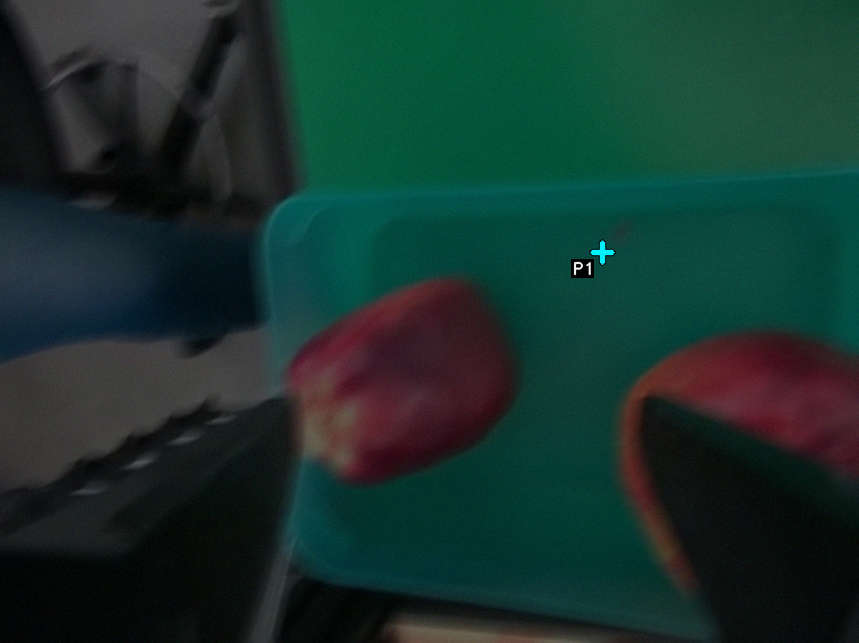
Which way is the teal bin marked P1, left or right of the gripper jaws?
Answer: right
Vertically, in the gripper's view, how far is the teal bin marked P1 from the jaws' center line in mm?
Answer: up 4 millimetres
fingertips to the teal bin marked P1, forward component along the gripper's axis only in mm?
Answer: 110 millimetres
